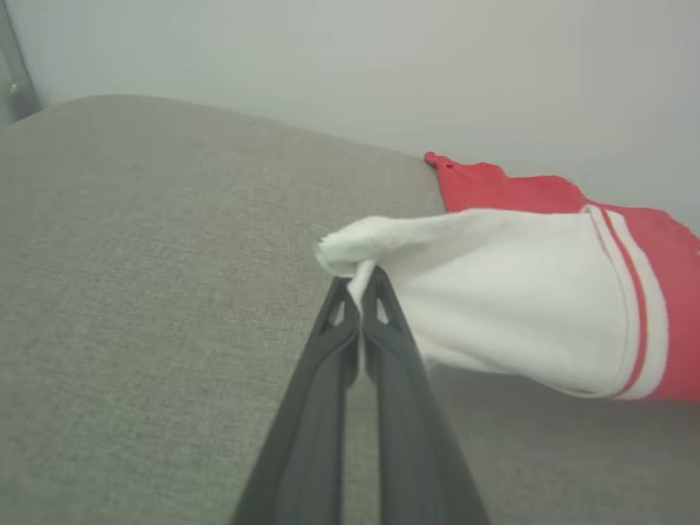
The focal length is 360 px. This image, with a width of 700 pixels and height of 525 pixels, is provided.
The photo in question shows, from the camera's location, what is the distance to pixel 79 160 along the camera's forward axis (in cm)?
29.0

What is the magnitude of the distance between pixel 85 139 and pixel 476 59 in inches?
18.87

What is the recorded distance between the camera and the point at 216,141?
345mm

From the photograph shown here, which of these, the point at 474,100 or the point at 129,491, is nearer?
the point at 129,491

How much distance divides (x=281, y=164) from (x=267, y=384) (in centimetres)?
21.4

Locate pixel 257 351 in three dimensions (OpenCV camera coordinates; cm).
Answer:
(-4.8, 4.6, 19.1)

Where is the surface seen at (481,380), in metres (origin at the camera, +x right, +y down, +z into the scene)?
(0.074, 0.066, 0.197)

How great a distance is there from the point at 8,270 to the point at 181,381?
12.5cm

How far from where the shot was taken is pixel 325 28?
491 mm

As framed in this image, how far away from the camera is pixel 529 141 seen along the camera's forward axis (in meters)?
0.551

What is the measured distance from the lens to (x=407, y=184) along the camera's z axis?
0.344 metres

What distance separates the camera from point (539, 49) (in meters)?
0.465

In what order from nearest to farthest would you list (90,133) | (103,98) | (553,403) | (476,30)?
(553,403)
(90,133)
(103,98)
(476,30)

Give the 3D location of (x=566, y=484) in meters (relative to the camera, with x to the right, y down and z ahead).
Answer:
(0.106, 0.109, 0.167)

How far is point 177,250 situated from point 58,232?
74 millimetres

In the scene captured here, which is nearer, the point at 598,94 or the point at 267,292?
the point at 267,292

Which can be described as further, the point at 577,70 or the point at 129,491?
the point at 577,70

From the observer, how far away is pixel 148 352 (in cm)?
18.3

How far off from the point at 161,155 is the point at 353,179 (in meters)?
0.165

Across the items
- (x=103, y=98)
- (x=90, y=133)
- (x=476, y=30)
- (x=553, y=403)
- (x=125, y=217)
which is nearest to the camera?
(x=553, y=403)

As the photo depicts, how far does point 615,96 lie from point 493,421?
0.553 meters

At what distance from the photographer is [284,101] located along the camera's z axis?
22.40 inches

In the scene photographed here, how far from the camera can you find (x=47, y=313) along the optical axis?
0.190 m
